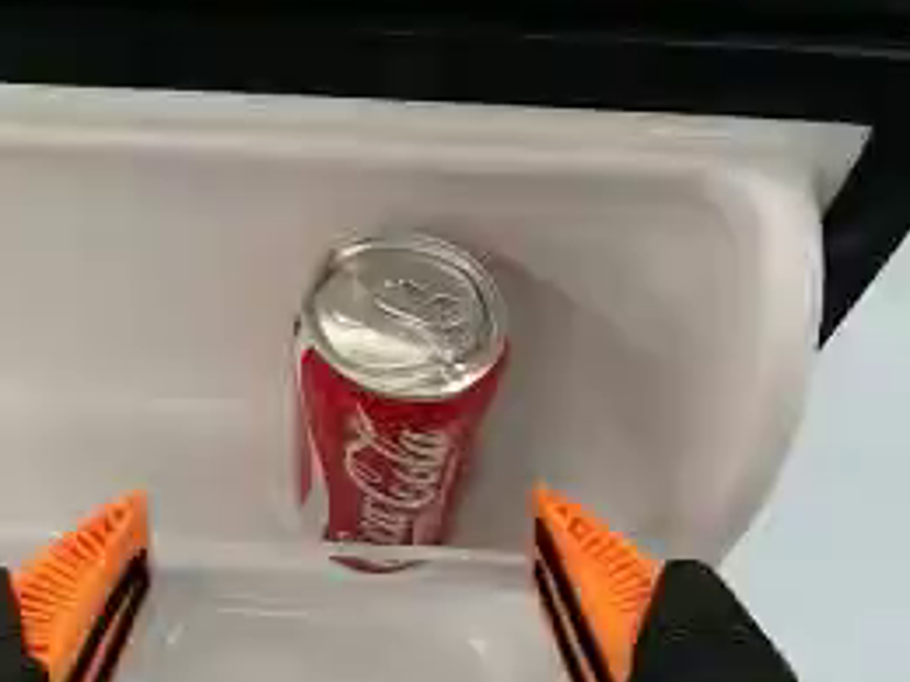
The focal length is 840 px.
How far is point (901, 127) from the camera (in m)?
0.194
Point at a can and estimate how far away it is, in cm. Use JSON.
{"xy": [397, 334], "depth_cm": 20.5}
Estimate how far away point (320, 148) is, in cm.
20.4
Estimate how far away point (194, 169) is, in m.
0.213
